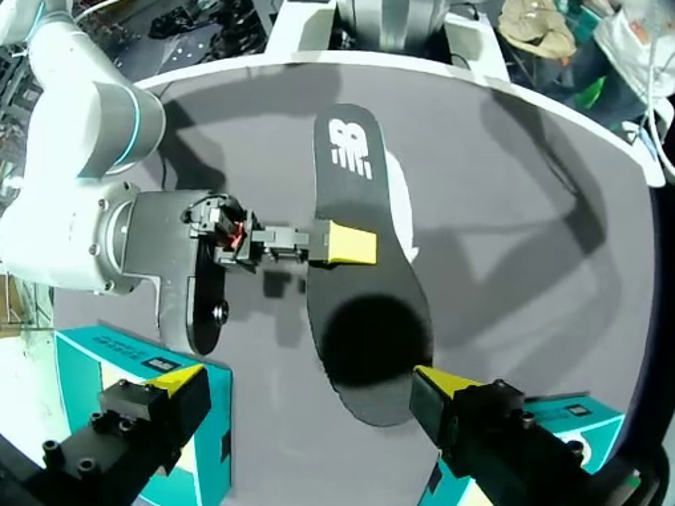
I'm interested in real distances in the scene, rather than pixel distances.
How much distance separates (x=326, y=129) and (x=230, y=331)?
366 millimetres

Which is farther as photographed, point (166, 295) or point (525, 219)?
point (525, 219)

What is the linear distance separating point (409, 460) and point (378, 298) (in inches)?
16.09

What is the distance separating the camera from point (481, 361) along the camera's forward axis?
16.13 inches

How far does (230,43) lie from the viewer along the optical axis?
4.140 ft

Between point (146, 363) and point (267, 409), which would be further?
point (267, 409)

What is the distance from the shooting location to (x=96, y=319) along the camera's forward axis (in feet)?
1.515

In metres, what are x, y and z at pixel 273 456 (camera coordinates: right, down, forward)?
(-0.115, 0.375, 0.411)

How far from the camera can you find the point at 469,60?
699 millimetres

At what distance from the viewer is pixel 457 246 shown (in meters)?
0.432

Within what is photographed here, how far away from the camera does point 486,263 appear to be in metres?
0.426

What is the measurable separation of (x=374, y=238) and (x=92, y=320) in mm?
677

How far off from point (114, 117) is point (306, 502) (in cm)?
68.4

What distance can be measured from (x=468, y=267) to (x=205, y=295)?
1.305 ft

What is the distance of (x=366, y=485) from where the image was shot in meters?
0.395

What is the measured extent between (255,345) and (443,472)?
40.1 centimetres

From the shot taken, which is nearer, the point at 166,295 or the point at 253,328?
the point at 166,295

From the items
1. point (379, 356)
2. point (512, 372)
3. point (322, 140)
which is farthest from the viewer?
point (512, 372)

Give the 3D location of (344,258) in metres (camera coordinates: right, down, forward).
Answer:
(0.005, 0.003, 0.186)

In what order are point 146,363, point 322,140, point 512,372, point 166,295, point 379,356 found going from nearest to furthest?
point 166,295, point 379,356, point 322,140, point 146,363, point 512,372

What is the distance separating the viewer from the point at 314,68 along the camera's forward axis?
1.593 feet

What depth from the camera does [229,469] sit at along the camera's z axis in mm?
402

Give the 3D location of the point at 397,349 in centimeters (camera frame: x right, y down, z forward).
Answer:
(4.4, 6.9, 19.1)
